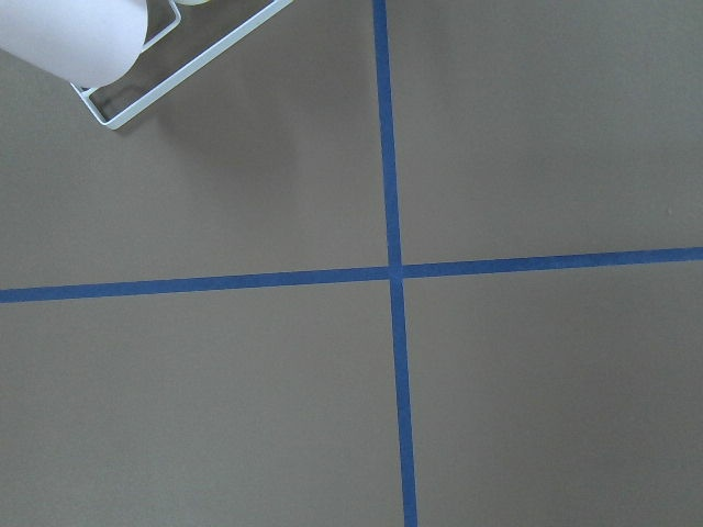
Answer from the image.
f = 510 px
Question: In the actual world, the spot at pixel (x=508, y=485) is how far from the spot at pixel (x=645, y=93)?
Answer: ~0.31 m.

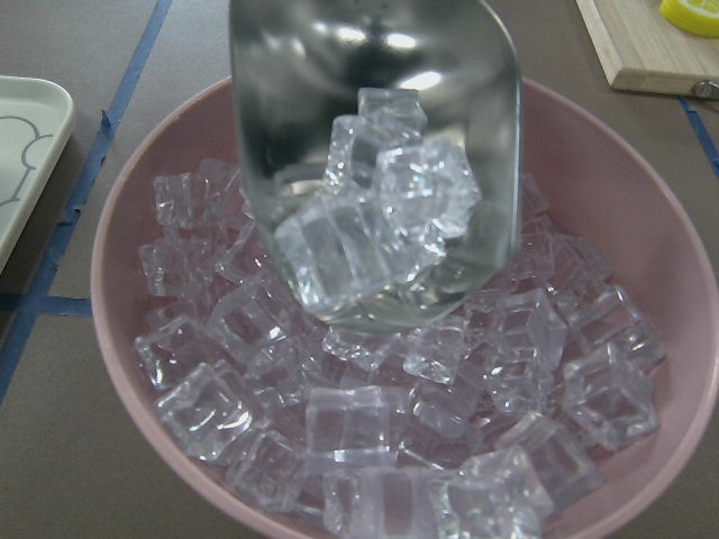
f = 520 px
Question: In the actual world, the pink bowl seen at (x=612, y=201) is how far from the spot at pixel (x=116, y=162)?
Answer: ~0.27 m.

